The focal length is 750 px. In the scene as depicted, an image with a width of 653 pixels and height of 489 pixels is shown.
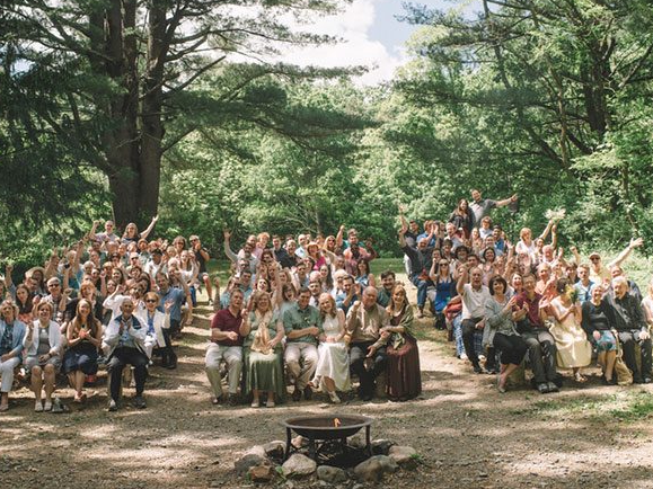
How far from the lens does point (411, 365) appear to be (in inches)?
344

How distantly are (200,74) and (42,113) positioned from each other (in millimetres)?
6583

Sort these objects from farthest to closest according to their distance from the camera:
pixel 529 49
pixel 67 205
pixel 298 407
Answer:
pixel 529 49 > pixel 67 205 > pixel 298 407

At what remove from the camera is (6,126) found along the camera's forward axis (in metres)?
16.5

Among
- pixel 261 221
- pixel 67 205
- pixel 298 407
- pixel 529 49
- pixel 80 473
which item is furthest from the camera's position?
pixel 261 221

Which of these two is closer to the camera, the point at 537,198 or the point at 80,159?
the point at 80,159

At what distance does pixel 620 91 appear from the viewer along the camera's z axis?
697 inches

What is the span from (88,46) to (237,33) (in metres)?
3.84

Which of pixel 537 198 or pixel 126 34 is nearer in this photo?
pixel 126 34

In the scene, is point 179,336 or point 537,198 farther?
point 537,198

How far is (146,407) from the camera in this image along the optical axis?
8.60 meters

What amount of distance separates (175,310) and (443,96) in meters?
11.4

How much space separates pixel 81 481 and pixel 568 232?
14635mm

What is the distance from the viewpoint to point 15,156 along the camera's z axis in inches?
621

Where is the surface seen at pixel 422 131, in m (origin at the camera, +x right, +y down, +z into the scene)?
(3.07, -3.64, 24.14)

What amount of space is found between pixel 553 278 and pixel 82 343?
5.81 m

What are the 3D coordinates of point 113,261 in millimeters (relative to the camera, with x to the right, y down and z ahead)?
(-3187, 261, 11114)

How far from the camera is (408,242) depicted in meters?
12.9

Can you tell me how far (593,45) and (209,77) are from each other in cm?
1071

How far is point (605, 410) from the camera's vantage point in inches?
309

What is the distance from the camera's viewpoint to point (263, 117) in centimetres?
1871

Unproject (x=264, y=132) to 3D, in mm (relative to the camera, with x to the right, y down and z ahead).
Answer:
(-1603, -2895, 19300)

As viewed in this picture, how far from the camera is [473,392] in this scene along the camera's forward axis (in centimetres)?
888
